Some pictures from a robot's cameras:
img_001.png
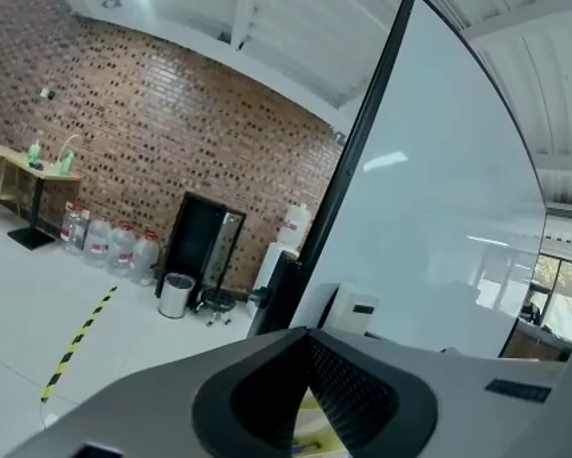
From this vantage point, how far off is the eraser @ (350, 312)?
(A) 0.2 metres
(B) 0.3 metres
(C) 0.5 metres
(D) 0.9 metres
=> A
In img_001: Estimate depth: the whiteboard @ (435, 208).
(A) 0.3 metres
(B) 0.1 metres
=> A
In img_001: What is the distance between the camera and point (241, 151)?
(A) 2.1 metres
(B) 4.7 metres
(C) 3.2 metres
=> A
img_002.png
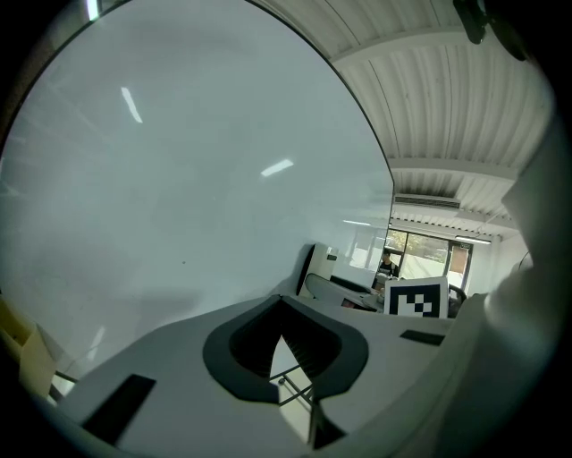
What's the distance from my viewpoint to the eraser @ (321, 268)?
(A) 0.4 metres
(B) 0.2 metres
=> B
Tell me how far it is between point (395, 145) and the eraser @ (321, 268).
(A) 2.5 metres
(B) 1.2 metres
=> A
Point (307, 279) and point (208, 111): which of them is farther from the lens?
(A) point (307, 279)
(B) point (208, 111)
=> A
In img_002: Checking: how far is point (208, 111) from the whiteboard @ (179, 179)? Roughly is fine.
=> 0.1 metres
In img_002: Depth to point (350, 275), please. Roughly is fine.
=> 0.4 metres
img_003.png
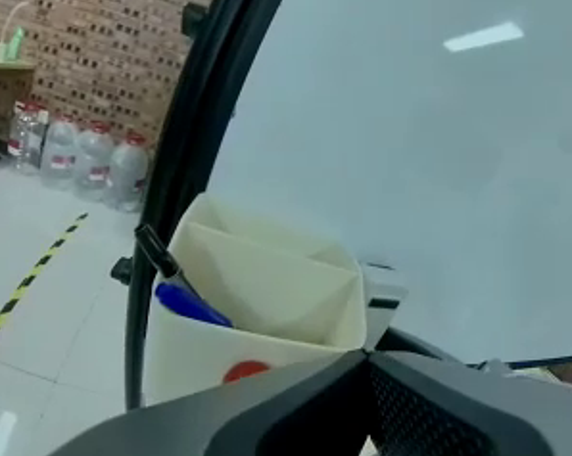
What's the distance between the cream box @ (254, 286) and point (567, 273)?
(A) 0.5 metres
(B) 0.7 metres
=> A
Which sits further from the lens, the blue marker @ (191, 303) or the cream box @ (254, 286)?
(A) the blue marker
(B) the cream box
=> B
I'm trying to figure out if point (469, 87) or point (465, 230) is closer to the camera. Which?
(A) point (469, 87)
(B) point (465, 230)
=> A
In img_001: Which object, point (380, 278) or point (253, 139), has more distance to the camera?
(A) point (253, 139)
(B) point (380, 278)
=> A
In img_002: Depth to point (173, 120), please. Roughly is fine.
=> 0.1 metres
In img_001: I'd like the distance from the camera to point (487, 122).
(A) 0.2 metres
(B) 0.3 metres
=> B
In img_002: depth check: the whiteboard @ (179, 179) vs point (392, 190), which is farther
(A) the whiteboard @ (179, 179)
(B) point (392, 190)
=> B
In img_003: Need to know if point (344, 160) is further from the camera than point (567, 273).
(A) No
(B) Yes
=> A
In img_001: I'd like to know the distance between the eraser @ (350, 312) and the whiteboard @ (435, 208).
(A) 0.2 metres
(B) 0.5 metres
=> A
